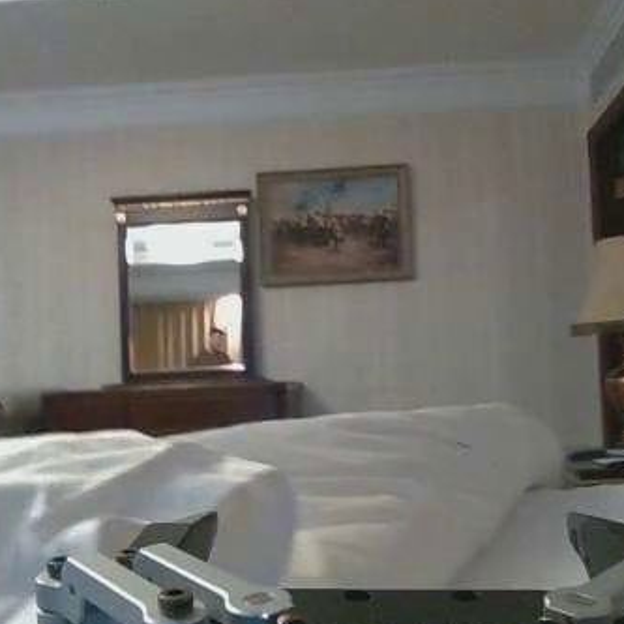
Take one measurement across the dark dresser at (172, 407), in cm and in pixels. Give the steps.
Real size: about 116.5 cm
Edges: (45, 416), (298, 400)
Size in pixels = sqrt((298 - 45)^2 + (416 - 400)^2) = 254 px
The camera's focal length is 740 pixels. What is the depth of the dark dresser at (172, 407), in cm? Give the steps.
Distance = focal length * real size / size in pixels = 740 * 116.5 / 254 = 339.4 cm
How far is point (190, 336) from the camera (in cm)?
382.8
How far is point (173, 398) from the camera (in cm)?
334.8
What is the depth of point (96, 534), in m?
0.309
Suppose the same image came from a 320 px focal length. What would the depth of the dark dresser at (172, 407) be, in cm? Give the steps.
Distance = focal length * real size / size in pixels = 320 * 116.5 / 254 = 146.8 cm
